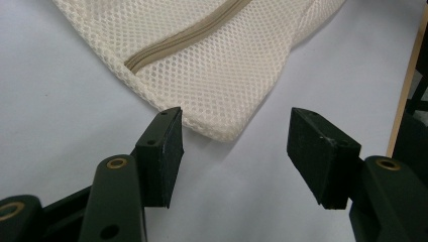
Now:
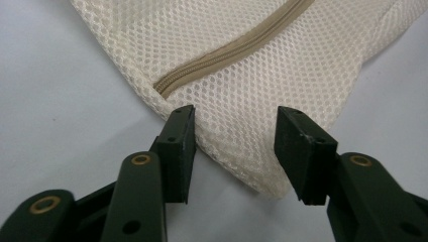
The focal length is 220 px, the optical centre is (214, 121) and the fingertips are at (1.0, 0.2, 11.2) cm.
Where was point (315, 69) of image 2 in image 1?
[258, 48]
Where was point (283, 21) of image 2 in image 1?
[232, 10]
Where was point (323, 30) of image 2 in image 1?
[264, 18]
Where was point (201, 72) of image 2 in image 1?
[164, 52]
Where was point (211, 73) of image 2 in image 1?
[172, 53]
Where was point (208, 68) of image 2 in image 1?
[170, 49]
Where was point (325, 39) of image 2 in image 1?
[266, 25]
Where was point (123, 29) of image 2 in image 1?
[96, 18]
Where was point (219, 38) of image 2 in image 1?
[178, 25]
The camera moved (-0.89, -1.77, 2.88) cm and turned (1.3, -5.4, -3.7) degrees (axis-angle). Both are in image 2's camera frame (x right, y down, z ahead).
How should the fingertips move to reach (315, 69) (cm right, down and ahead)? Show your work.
Match in image 1: (258, 48)
Lens distortion: small
Without the rotation = (258, 48) rotated by (-1.3, 5.4, 3.7) degrees = (284, 55)
Shift in x = 284 - 315 = -31 px
Pixels from centre = 284 - 214 = 70 px
Depth = (focal length · move right - pixels from centre · move ahead) / shift = (220 · (-0.89) - 70 · 2.88) / (-31) = (-195.8 - 201.6) / (-31) = -397.4 / (-31) = 12.8 cm
Right of the camera = (x - centre x) · depth / focal length = (315 - 214) · 12.8 / 220 = 5.9 cm
Down from the camera = (y - centre y) · depth / focal length = (69 - 121) · 12.8 / 220 = -3.0 cm
From the fingertips = (right, down, depth) - fingertips = (5.9, -3.0, 12.8) - (1.0, 0.2, 11.2) = (4.9, -3.2, 1.6) cm
Between the fingers? no
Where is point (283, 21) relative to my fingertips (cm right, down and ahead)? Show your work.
Match in image 1: (232, 10)
Lens distortion: small
Without the rotation = (232, 10) rotated by (-1.3, 5.4, 3.7) degrees = (260, 17)
Shift in x = 260 - 283 = -23 px
Pixels from centre = 260 - 214 = 46 px
Depth = (focal length · move right - pixels from centre · move ahead) / shift = (220 · (-0.89) - 46 · 2.88) / (-23) = (-195.8 - 132.48) / (-23) = -328.28 / (-23) = 14.3 cm
Right of the camera = (x - centre x) · depth / focal length = (283 - 214) · 14.3 / 220 = 4.5 cm
Down from the camera = (y - centre y) · depth / focal length = (21 - 121) · 14.3 / 220 = -6.5 cm
From the fingertips = (right, down, depth) - fingertips = (4.5, -6.5, 14.3) - (1.0, 0.2, 11.2) = (3.5, -6.7, 3.1) cm
Between the fingers? no
